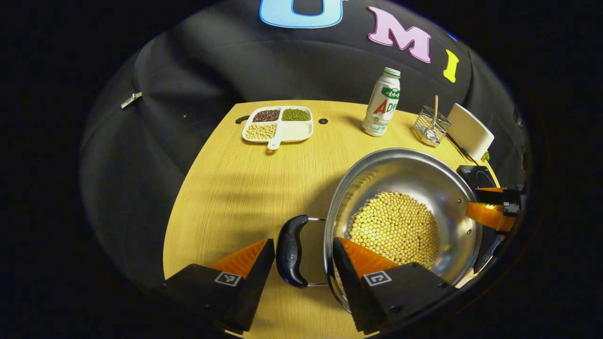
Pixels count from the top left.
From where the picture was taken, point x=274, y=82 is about 43.3 cm away.
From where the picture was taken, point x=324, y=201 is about 22.0 cm away.
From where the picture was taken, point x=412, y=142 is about 33.3 cm away.
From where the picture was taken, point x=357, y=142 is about 31.8 cm away.
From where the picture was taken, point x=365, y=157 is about 17.1 cm away.
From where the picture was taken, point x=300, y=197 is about 22.2 cm away.
